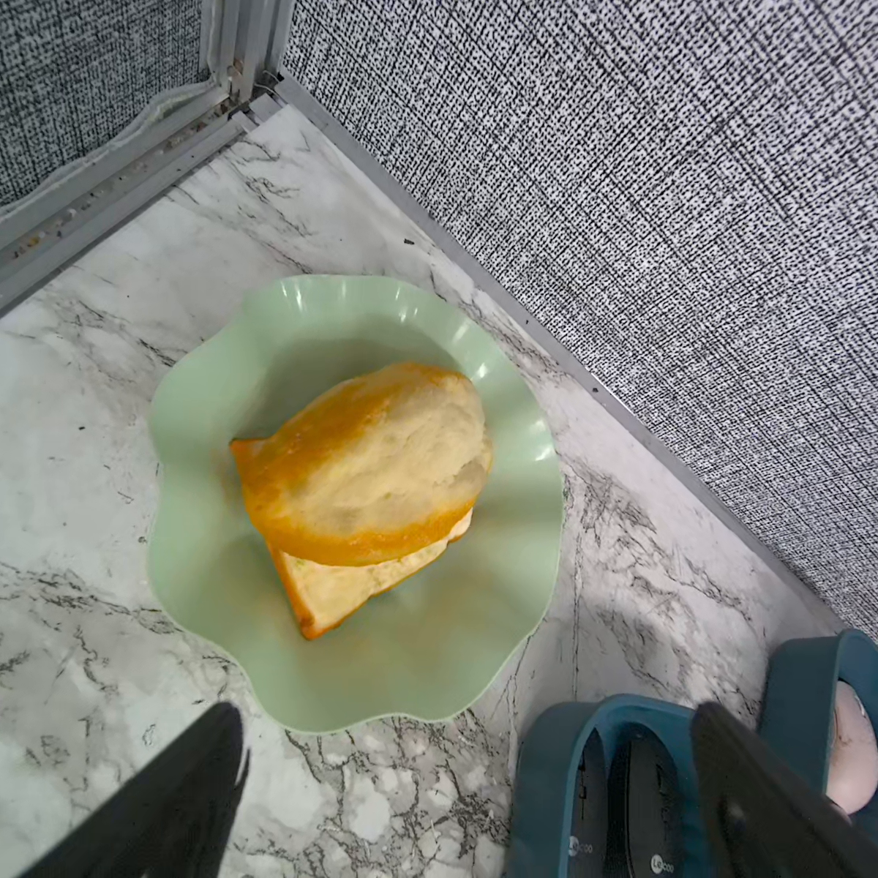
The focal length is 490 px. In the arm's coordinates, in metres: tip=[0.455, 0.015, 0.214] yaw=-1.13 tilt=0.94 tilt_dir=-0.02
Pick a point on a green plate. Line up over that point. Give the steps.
Green plate: at (410, 660)
Going straight down, the gripper lands at: (280, 673)
Error right in the image ≈ 0.070 m
Error up in the image ≈ 0.002 m
Image right, in the arm's axes = (cos(yaw), sin(yaw)) = (cos(-1.13), sin(-1.13)) = (0.427, -0.904)
Image up, in the arm's axes = (-sin(yaw), cos(yaw)) = (0.904, 0.427)
Move = error right · image right + error up · image up = 0.070 · (0.427, -0.904) + 0.002 · (0.904, 0.427) = (0.032, -0.062) m
Target = tip + move = (0.455, 0.015) + (0.032, -0.062) = (0.487, -0.047) m
Distance to move = √(0.032² + (-0.062)²) = 0.070 m
Lined up before the move (within 0.02 m)? 0.070 ≥ 0.02, so no
